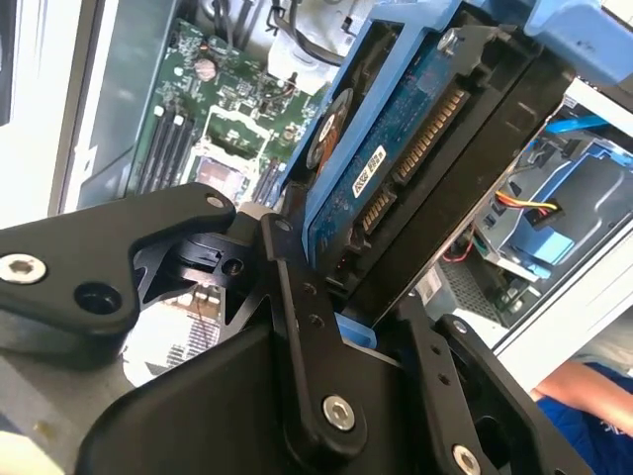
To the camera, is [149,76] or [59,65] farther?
[59,65]

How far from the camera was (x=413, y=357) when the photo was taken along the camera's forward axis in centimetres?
9.3

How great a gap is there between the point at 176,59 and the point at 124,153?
0.360 ft

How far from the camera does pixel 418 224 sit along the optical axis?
0.099 meters

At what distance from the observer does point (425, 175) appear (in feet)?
0.311

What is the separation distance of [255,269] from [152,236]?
0.033 meters

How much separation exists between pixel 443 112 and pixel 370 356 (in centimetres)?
6.0

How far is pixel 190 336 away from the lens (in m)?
0.588

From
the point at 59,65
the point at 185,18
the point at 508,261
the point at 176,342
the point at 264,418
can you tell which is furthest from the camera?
the point at 176,342

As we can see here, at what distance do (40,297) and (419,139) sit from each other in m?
0.084

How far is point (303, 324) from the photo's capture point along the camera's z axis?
0.081 meters

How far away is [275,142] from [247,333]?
0.368 meters

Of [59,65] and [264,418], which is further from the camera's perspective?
[59,65]

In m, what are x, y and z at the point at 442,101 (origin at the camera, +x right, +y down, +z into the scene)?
(0.030, -0.031, 0.090)

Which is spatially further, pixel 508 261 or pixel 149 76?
pixel 149 76

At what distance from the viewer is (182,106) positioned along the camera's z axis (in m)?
0.411

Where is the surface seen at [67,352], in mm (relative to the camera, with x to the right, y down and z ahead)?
(-40, 19, 63)

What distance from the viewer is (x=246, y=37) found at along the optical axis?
15.38 inches

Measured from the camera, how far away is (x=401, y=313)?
11.2 cm

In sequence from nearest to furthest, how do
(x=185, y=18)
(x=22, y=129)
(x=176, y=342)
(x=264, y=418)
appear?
1. (x=264, y=418)
2. (x=185, y=18)
3. (x=22, y=129)
4. (x=176, y=342)

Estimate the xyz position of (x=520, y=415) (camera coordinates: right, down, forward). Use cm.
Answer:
(4.8, 4.2, 9.0)

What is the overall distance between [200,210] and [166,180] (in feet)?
1.263

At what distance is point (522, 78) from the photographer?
82 millimetres
